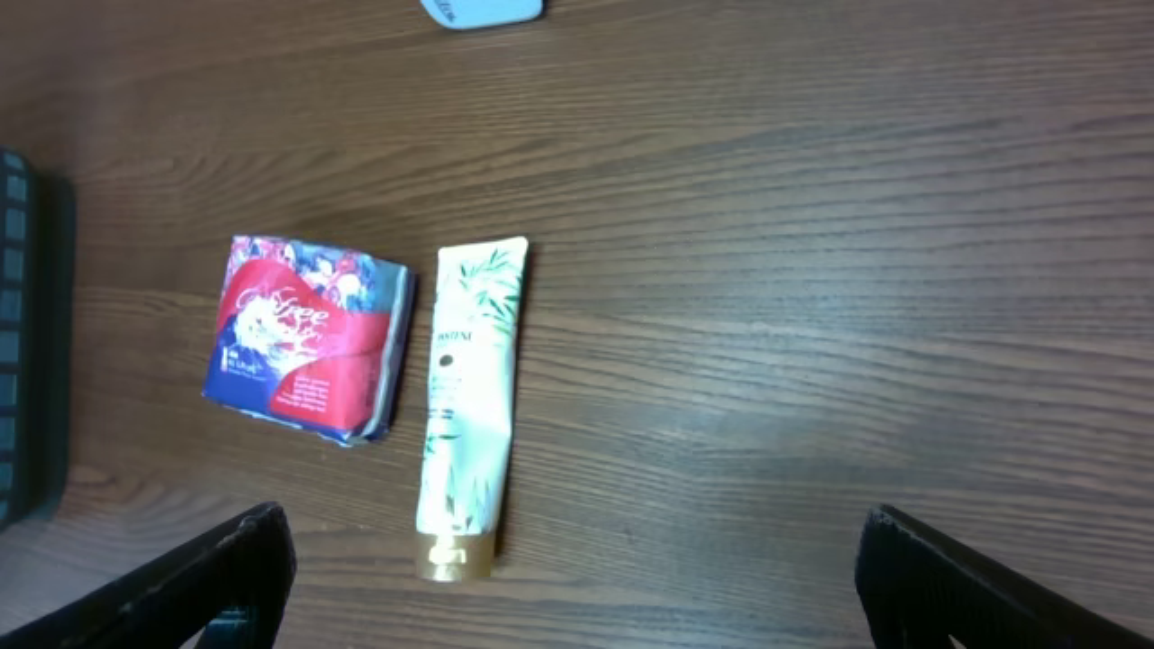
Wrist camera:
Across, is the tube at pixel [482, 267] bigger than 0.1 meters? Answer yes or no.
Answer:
no
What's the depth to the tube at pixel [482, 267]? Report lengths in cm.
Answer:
From where the picture was taken, the tube at pixel [482, 267] is about 38 centimeters away.
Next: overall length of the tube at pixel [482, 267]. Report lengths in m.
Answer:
Physically, the tube at pixel [482, 267] is about 0.21 meters in length.
